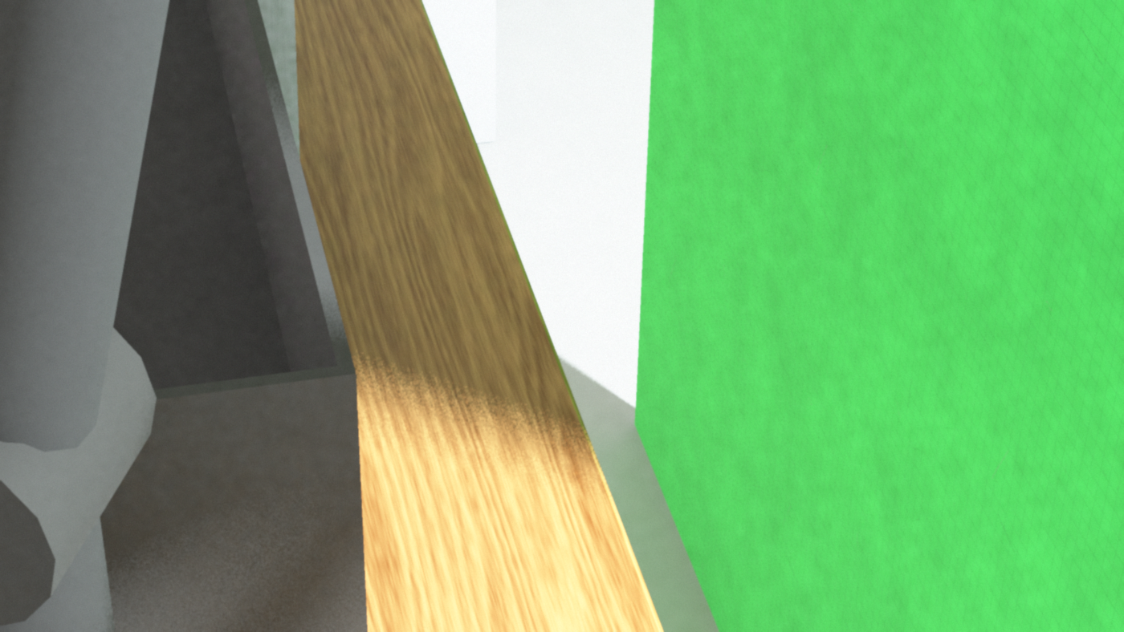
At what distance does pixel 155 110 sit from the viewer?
1068mm

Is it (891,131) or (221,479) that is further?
(891,131)

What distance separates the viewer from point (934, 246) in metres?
1.373

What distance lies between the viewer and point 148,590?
766mm

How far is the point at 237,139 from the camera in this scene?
3.444 feet

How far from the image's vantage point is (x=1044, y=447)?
1251mm

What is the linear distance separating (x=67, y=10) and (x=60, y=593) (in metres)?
0.194

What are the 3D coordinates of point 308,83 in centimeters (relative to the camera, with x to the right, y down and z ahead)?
(-11.6, -10.7, 109.4)

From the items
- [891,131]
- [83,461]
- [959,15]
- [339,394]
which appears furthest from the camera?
[891,131]

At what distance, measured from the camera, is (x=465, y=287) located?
971 mm

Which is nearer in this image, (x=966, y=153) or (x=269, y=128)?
(x=269, y=128)

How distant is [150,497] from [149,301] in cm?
22.3

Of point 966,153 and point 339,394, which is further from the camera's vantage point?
point 966,153

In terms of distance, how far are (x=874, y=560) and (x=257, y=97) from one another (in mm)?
760

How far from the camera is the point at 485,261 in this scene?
0.986 m

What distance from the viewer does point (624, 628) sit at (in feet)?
2.678

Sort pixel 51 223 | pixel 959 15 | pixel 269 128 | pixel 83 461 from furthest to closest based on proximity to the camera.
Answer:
pixel 959 15
pixel 269 128
pixel 83 461
pixel 51 223

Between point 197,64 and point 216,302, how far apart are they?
0.185 m

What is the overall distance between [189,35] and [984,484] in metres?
0.521

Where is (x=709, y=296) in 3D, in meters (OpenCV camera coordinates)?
(0.116, -0.016, 1.881)

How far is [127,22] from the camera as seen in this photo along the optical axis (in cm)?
53.3

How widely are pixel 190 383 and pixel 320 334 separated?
0.496ft

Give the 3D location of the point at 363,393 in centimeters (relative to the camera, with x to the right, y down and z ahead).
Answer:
(-7.6, 3.0, 91.6)
